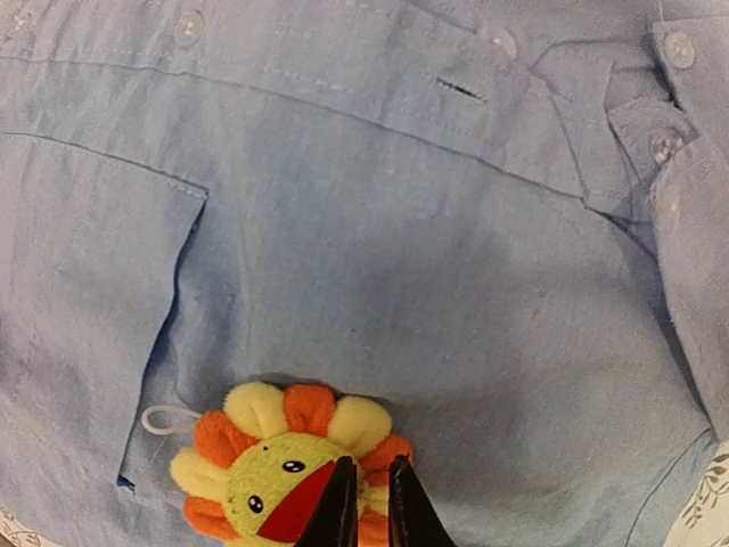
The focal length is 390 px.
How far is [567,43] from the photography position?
81 millimetres

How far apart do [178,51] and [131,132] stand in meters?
0.028

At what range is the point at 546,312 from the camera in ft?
0.301

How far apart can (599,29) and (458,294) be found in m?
0.084

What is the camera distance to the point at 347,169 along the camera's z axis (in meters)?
0.090

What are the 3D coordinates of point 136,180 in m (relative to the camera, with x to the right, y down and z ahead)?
(-0.069, -0.027, 0.100)

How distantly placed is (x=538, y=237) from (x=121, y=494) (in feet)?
0.564

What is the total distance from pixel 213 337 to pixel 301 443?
0.124 feet

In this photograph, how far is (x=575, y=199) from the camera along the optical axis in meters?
0.088

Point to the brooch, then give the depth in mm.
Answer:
(273, 468), 84 mm

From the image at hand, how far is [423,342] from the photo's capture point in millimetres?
96

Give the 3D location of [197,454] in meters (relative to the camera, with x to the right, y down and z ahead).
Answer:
(-0.044, 0.048, 0.088)

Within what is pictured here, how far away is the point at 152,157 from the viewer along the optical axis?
99mm

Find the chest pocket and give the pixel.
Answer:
(92, 319)

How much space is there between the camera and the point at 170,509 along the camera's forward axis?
4.40 inches

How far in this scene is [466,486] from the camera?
0.324 feet
